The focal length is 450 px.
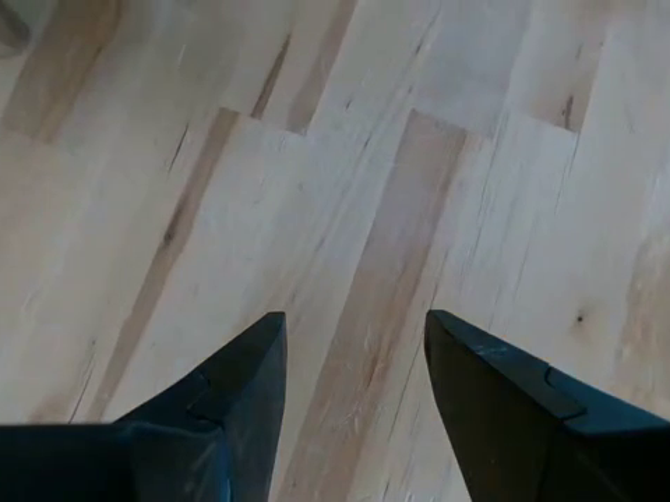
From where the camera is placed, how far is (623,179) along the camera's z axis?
0.236m

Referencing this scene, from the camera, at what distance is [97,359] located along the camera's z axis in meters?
0.188

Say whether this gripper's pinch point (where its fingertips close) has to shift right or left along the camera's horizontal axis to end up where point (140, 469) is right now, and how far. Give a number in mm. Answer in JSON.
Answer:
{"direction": "left", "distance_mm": 23}

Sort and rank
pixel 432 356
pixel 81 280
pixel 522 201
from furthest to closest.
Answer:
1. pixel 522 201
2. pixel 81 280
3. pixel 432 356

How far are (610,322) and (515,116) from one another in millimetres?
112

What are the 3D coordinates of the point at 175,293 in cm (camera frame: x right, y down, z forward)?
(-7.1, 1.9, 19.7)

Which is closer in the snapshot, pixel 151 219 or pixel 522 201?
pixel 151 219

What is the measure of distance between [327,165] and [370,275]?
0.056 m

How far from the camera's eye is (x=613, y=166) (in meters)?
0.236

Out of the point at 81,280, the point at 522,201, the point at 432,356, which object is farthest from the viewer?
the point at 522,201

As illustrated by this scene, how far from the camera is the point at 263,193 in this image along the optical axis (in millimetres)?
209

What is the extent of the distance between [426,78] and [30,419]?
0.780 feet

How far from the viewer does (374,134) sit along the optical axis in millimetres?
221

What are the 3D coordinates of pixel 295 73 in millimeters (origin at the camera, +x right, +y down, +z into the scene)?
(-20, -87, 220)

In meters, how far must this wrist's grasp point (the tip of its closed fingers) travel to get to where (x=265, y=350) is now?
0.033

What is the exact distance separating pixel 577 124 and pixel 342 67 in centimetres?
12.4

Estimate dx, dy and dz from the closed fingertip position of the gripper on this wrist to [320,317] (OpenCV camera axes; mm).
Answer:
(-13, 11, 95)

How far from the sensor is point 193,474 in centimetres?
4.8

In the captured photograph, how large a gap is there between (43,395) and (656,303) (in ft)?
0.941

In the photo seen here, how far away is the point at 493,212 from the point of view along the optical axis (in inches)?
8.79

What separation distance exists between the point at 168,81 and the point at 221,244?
0.271ft

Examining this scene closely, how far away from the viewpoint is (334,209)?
21.2 centimetres

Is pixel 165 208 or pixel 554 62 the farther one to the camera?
pixel 554 62

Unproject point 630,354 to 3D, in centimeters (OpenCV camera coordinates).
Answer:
(14.2, 5.0, 22.2)

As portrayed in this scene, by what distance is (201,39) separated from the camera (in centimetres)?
21.6

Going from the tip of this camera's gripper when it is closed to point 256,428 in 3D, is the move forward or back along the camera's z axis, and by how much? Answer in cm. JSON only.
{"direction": "back", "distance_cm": 3.5}

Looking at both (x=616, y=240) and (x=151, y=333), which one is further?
(x=616, y=240)
